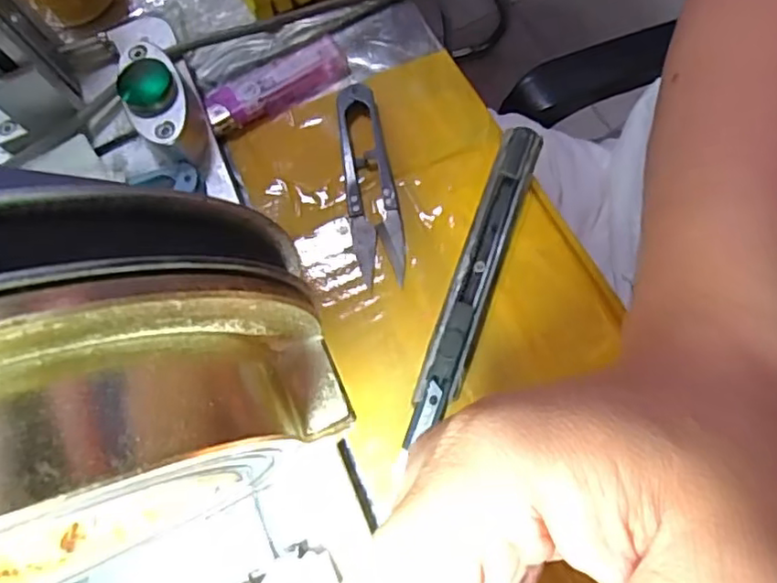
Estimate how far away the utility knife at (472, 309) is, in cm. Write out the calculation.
Edge pixels: (523, 127), (419, 439)
Physical size across the view ≈ 14.2 cm
Apparent size = √((523 - 419)² + (439 - 127)²) = 329 px
Focal length ≈ 630 px
Distance from the camera = focal length × physical size / apparent size = 630 × 14.2 / 329 = 27.2 cm
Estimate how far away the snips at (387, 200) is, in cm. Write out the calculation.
Edge pixels: (362, 82), (398, 284)
Physical size across the view ≈ 9.7 cm
Apparent size = √((398 - 362)² + (284 - 82)²) = 205 px
Distance from the camera = focal length × physical size / apparent size = 630 × 9.7 / 205 = 29.8 cm
